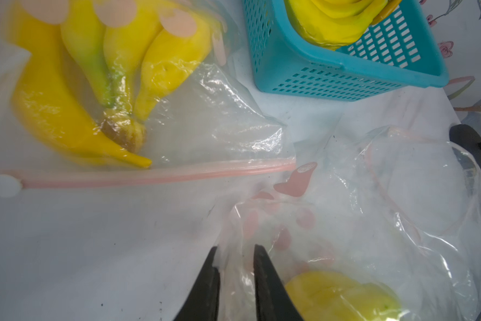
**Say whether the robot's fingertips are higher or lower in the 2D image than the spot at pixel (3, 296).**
Higher.

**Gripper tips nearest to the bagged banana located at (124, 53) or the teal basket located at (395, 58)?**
The bagged banana.

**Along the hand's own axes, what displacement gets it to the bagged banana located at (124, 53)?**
Left: 2.9 inches / up: 3.5 inches / forward: 2.8 inches.

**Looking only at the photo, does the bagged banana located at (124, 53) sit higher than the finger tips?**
Yes.

